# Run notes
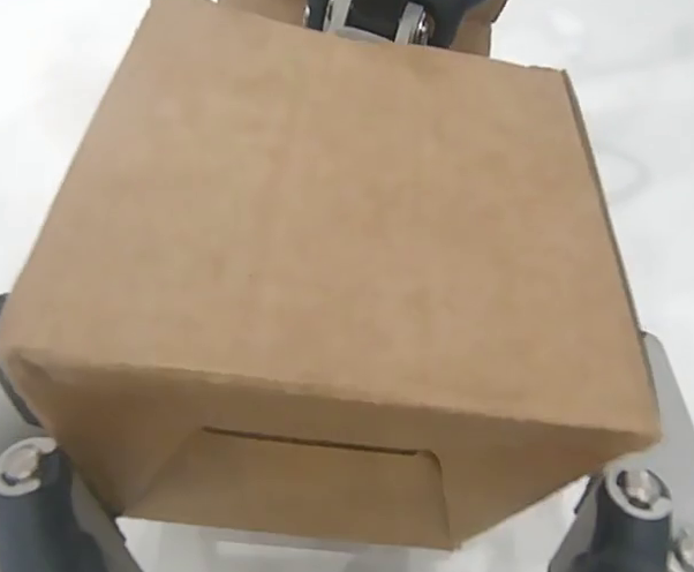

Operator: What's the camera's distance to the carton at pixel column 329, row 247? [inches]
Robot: 3.0 in
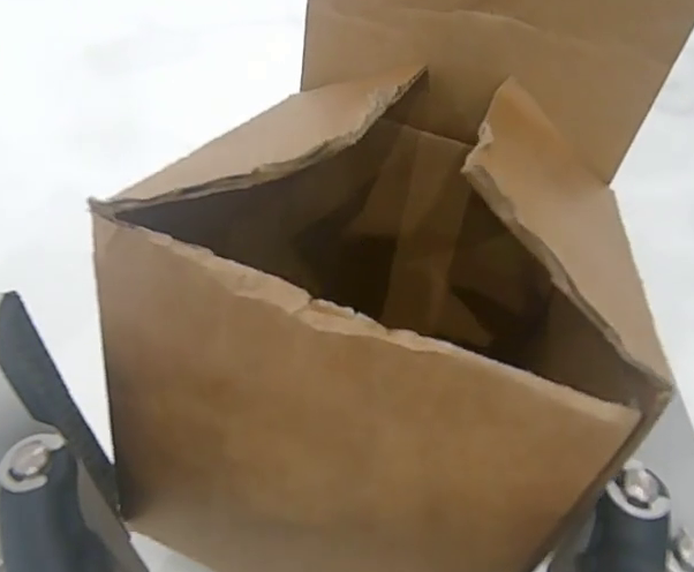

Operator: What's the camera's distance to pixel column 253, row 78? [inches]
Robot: 10.7 in
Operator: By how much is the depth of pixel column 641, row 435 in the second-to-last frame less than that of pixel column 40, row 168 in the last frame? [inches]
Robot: 6.4 in
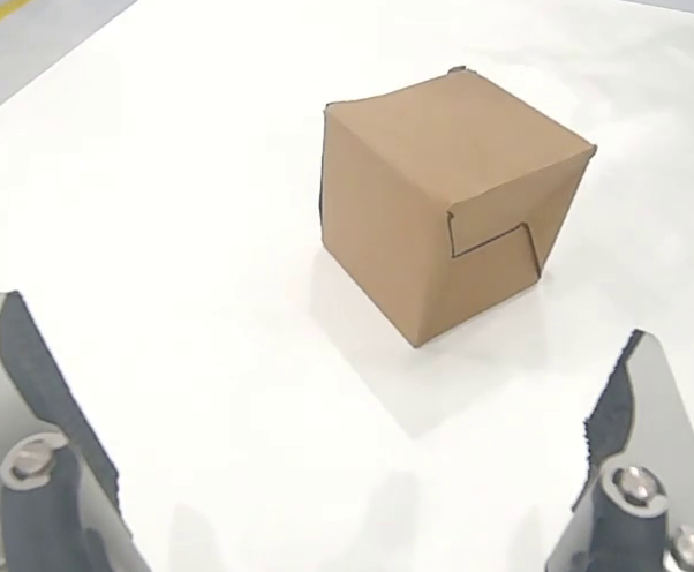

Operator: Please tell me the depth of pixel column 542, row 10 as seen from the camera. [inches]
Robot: 20.7 in
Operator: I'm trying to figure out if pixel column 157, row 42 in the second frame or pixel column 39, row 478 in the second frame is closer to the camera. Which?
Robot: pixel column 39, row 478 in the second frame
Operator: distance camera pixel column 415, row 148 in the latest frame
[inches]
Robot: 8.9 in
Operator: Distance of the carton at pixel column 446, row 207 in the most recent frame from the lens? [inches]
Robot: 7.9 in
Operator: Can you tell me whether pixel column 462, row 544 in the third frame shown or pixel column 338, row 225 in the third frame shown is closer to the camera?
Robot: pixel column 462, row 544 in the third frame shown
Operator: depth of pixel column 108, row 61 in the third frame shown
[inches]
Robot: 17.0 in
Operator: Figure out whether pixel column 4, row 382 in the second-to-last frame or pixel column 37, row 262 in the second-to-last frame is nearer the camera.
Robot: pixel column 4, row 382 in the second-to-last frame
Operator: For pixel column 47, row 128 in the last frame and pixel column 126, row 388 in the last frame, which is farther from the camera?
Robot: pixel column 47, row 128 in the last frame
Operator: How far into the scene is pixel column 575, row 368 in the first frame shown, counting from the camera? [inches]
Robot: 2.8 in
